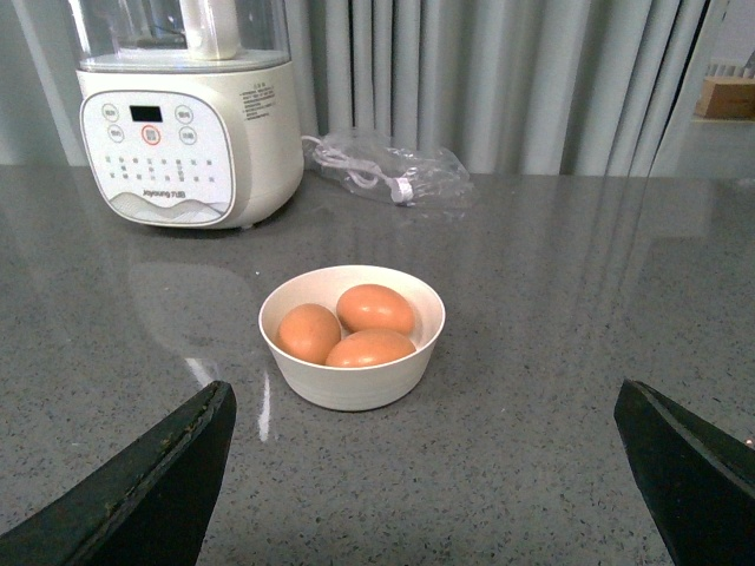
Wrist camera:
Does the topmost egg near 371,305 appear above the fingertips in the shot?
yes
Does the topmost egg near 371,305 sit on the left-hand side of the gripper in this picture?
yes
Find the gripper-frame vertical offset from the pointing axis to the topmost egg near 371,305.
down: 104 mm
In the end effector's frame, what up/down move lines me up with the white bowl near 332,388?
down: 114 mm
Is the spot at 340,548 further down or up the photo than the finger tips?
down
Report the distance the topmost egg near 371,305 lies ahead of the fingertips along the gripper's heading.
201 mm
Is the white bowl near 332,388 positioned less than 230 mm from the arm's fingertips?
yes
